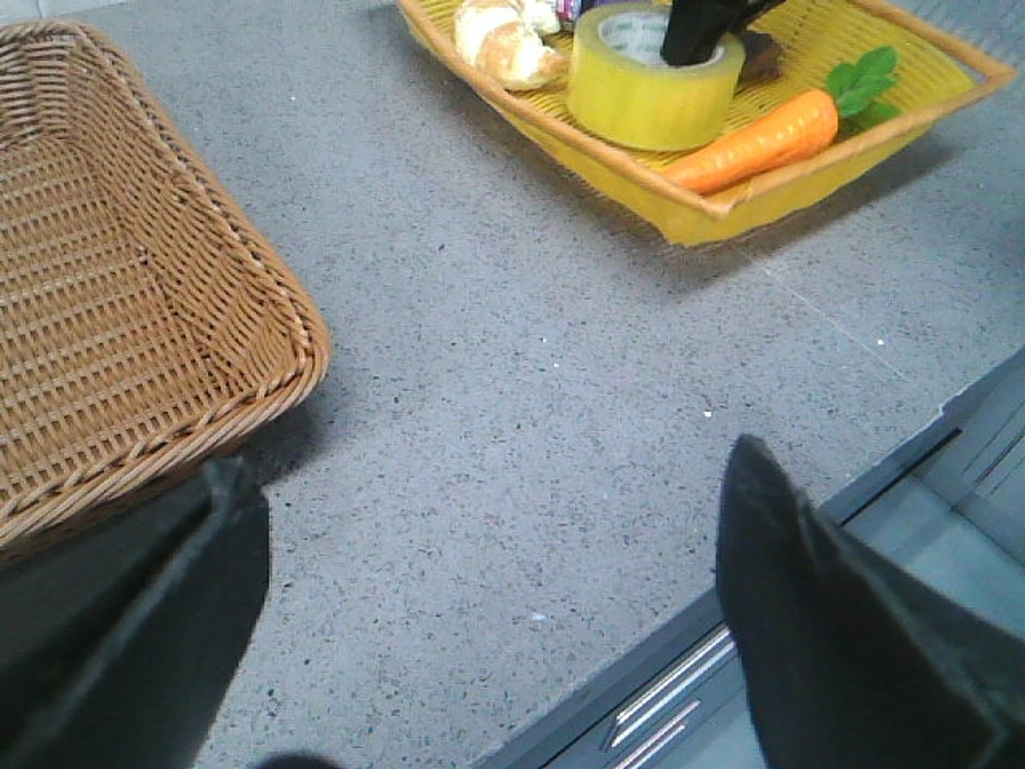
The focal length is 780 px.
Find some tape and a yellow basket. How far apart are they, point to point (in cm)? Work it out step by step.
Tape: pixel (643, 103), depth ~ 49.3 cm
Yellow basket: pixel (945, 76), depth ~ 52.8 cm
Gap in the image plane ~ 20.9 cm
Depth gap = 52.8 - 49.3 = 3.5 cm
Straight-line distance = sqrt(gap in the image plane**2 + depth gap**2) = sqrt(20.9**2 + 3.5**2) = 21.2 cm
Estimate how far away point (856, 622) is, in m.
0.080
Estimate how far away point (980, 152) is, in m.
0.568
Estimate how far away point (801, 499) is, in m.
0.098
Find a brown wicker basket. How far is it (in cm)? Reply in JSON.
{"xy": [162, 335], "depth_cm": 38.5}
